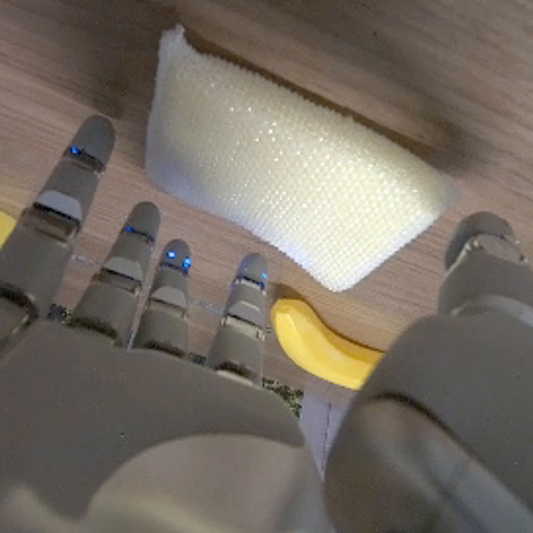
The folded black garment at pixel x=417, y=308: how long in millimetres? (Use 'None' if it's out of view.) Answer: None
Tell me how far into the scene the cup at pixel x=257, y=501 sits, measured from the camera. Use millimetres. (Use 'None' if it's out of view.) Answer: None
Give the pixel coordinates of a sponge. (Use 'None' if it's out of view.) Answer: x=290, y=173
